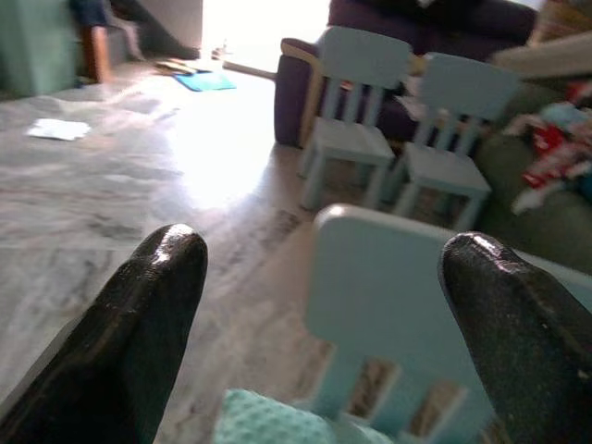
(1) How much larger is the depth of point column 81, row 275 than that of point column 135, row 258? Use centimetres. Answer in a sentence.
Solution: The offset in depth of point column 81, row 275 relative to point column 135, row 258 is 94.7 cm.
